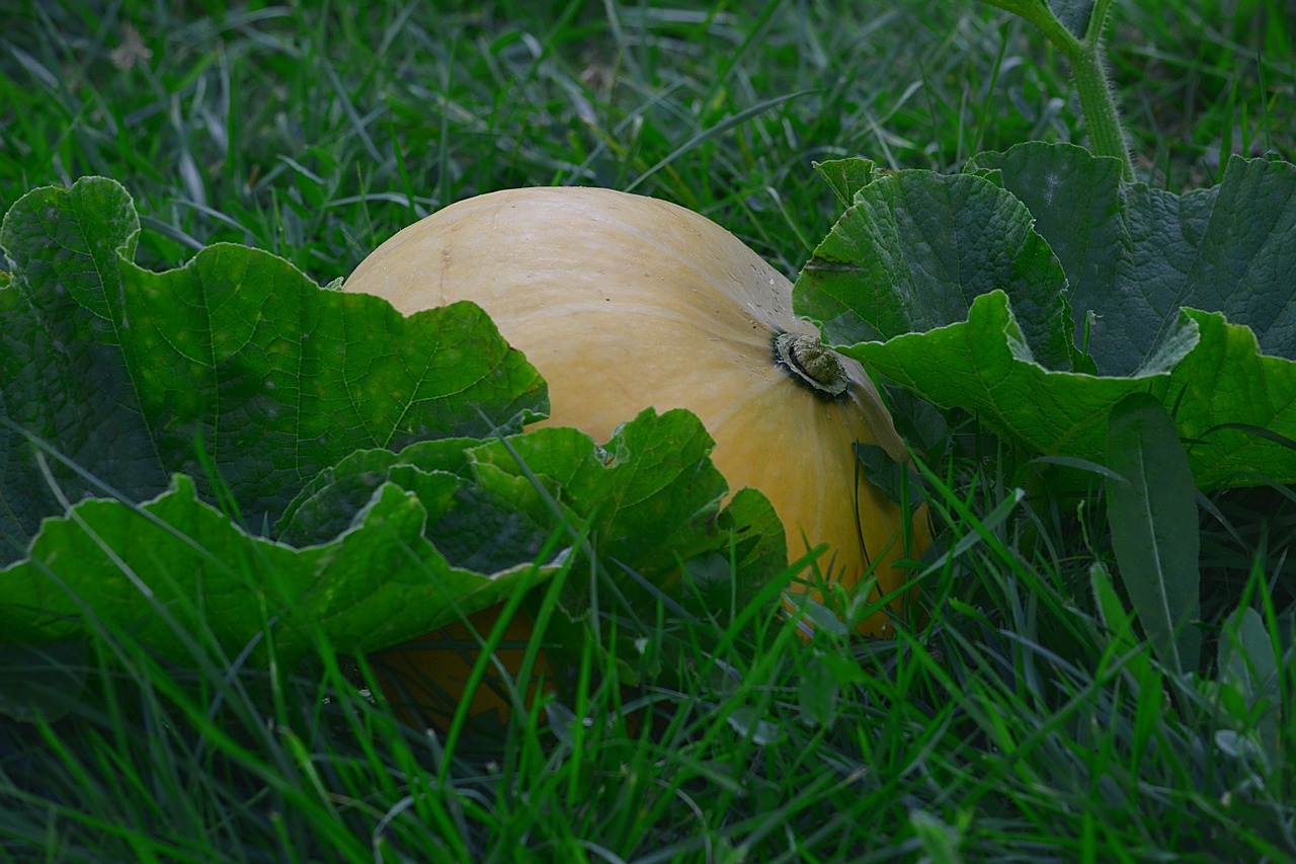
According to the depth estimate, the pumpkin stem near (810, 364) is 97 cm from the camera.
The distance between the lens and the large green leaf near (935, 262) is 97 cm.
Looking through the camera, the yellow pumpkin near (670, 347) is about 95 cm away.
